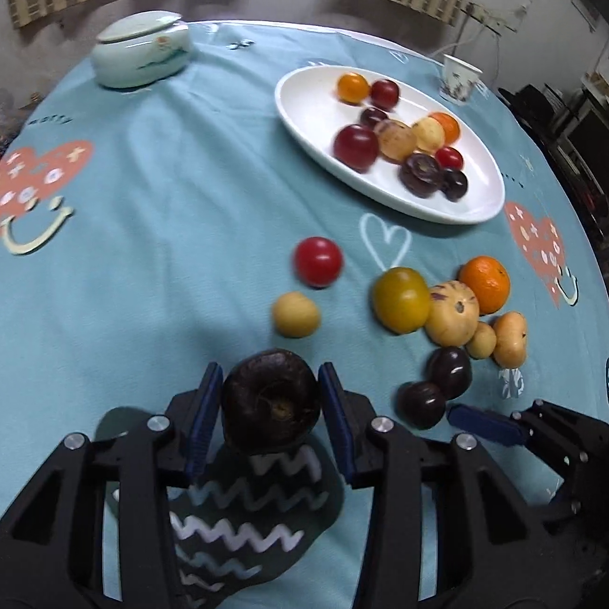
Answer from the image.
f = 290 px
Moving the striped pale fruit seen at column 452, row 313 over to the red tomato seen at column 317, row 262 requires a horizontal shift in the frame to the left.
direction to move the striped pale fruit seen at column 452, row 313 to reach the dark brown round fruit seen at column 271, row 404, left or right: left
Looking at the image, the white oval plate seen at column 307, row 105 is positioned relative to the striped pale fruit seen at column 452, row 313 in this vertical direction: up.
